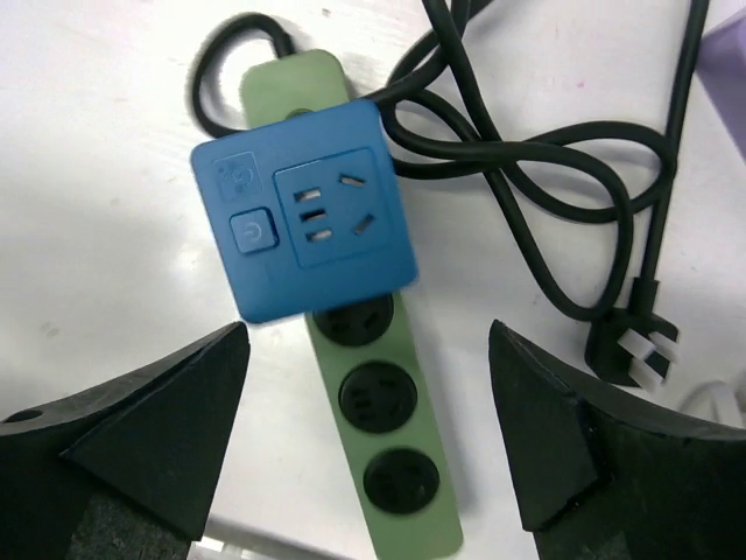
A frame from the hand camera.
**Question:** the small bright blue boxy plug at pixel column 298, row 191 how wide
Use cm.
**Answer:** Approximately 5.8 cm.

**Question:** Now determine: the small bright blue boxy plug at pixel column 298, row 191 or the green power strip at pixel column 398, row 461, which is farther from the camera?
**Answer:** The green power strip.

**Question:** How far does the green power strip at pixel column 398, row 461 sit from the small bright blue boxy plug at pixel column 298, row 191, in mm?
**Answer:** Approximately 143 mm.

